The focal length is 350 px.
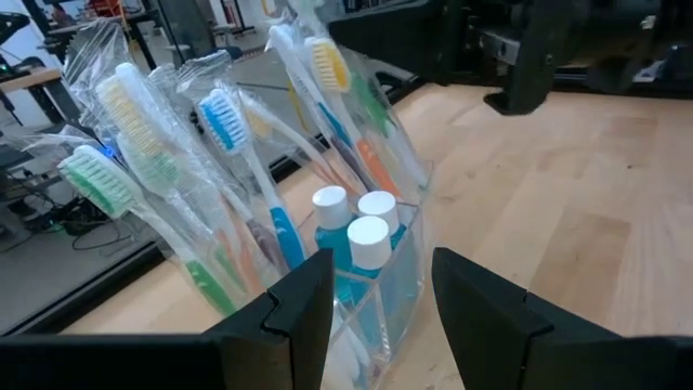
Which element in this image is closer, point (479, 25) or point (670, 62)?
point (479, 25)

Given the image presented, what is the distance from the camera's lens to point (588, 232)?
0.285 meters

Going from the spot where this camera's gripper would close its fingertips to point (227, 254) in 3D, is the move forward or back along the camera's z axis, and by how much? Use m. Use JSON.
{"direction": "forward", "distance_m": 0.050}

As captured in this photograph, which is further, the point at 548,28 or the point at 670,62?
the point at 670,62

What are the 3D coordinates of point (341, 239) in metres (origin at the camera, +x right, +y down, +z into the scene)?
(-0.005, 0.025, 0.211)

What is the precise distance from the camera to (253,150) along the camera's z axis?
0.587ft

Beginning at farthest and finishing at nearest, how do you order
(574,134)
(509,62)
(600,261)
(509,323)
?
(574,134)
(600,261)
(509,62)
(509,323)

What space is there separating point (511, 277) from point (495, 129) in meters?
0.254

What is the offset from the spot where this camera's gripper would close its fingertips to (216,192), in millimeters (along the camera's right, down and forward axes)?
(-70, -22, 47)

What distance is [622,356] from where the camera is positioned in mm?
41

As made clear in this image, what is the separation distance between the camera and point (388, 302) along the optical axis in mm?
207

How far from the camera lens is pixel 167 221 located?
0.146 metres

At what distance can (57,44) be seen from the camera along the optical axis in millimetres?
2355

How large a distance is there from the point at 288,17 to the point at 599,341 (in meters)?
0.238

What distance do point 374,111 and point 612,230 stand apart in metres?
0.218

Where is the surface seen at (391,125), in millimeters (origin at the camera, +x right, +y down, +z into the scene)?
(30, -53, 252)

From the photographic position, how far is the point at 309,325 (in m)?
0.072

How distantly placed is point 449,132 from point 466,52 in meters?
0.273

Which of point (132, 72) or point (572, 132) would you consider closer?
point (132, 72)

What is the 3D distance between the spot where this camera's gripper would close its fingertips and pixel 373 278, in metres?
0.083

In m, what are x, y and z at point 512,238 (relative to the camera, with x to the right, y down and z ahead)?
(0.138, 0.034, 0.295)

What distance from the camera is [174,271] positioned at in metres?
0.333

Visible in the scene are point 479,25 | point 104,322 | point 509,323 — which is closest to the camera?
point 509,323

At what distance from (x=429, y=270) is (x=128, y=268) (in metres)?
0.276

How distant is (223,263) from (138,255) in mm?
233

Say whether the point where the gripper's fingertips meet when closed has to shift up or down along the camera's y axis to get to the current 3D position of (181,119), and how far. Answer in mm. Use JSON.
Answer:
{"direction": "up", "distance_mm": 54}

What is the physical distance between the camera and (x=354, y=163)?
25.2 cm
